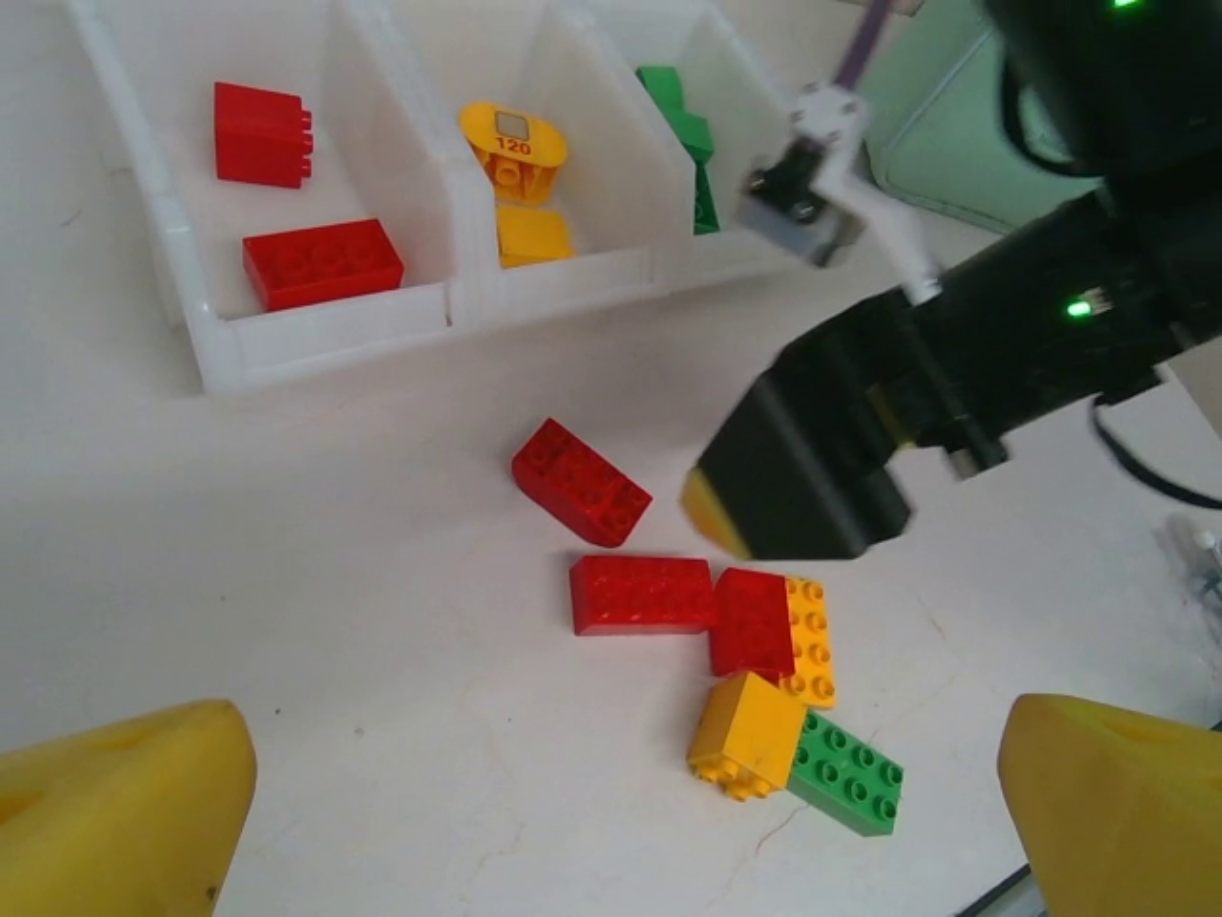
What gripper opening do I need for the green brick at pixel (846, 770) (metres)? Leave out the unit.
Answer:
0.035
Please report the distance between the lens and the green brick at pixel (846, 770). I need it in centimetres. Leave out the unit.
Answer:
33.3
